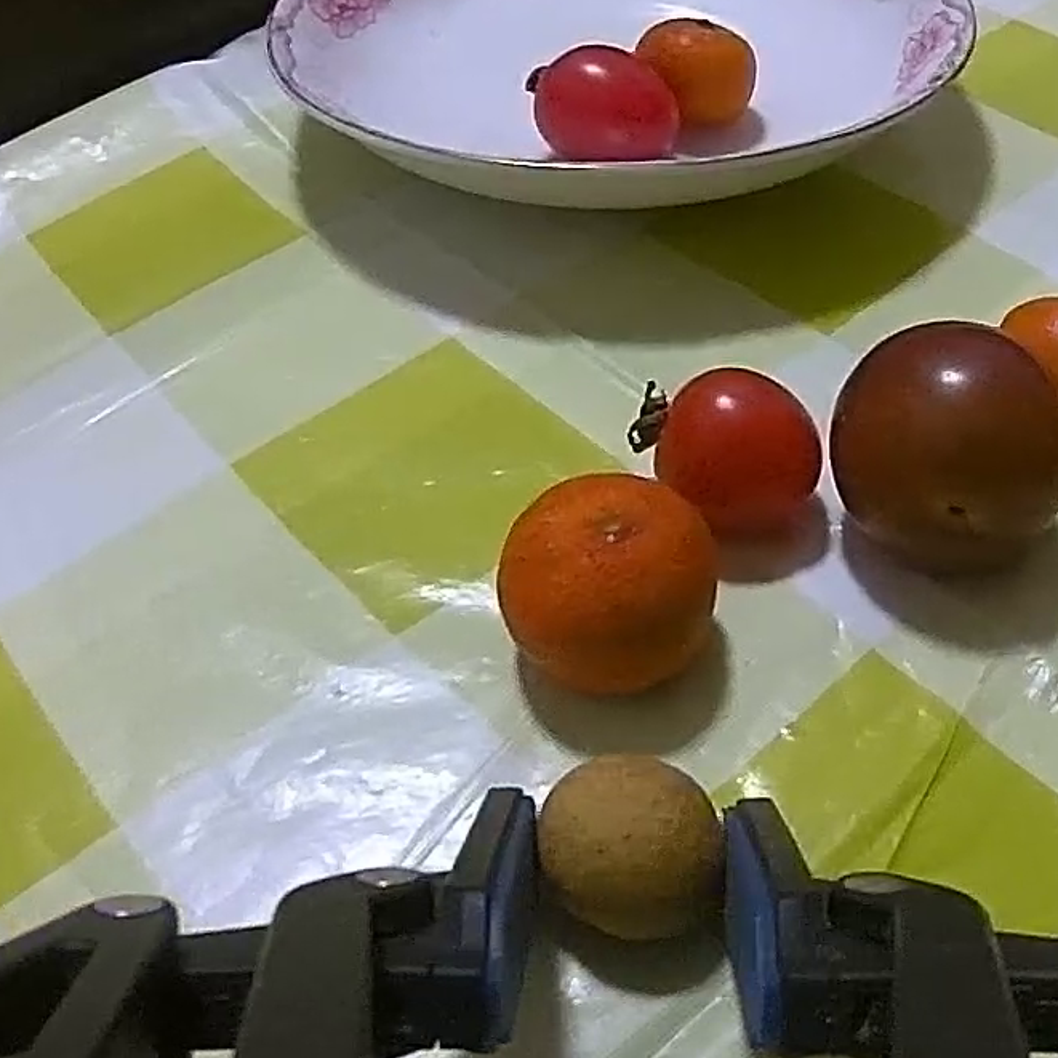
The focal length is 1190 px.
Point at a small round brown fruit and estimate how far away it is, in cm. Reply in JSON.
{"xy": [631, 844], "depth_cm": 14.4}
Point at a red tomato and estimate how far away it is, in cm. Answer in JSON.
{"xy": [607, 101], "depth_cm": 26.2}
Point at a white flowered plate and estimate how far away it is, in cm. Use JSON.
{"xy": [360, 76], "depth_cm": 29.8}
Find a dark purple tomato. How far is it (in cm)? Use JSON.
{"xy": [953, 448], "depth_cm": 18.4}
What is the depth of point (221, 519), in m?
0.216
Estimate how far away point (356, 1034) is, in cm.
7.8
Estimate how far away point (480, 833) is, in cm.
13.6
